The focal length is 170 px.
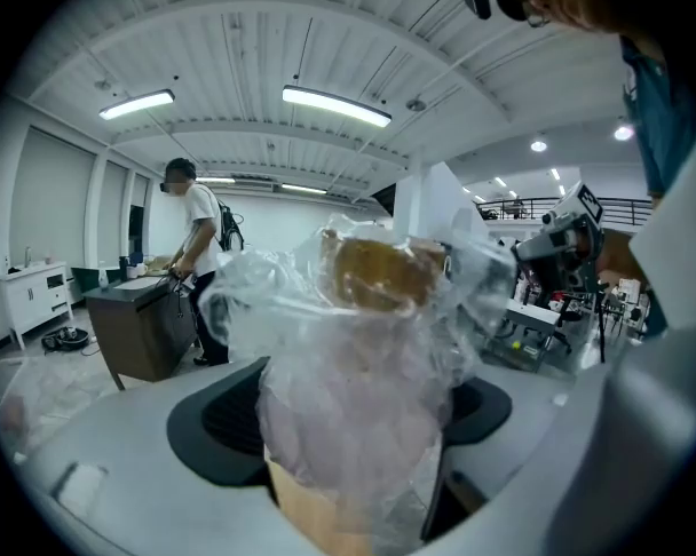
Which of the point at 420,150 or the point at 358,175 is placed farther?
the point at 358,175

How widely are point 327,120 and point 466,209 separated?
10.930 ft

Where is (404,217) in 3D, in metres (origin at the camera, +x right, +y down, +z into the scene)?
(1.199, -1.278, 3.450)

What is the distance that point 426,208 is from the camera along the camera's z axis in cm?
264.8

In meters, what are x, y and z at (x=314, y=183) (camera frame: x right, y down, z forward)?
(-0.920, -2.564, 4.302)

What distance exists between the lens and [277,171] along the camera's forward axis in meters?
3.72

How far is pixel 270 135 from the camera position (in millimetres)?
2096

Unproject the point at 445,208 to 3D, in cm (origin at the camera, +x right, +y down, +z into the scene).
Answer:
(236.1, -167.8, 367.7)

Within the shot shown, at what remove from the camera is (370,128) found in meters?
2.15

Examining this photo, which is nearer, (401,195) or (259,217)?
(401,195)

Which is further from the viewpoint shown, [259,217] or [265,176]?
[259,217]

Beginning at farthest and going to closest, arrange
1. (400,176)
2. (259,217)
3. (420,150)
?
(259,217)
(400,176)
(420,150)

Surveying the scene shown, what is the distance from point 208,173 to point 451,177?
6.38m

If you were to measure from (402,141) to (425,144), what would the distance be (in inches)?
15.85

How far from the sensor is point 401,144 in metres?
2.47

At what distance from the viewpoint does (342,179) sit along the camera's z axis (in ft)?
14.15

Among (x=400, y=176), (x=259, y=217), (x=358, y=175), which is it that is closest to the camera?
(x=400, y=176)

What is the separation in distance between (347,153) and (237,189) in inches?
141.53

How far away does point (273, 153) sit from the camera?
9.943ft

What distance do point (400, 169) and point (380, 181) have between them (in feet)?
2.65

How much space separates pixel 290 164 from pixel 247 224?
248.6cm

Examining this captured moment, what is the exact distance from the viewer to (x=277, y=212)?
523.1 cm

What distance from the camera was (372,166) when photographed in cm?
341.9
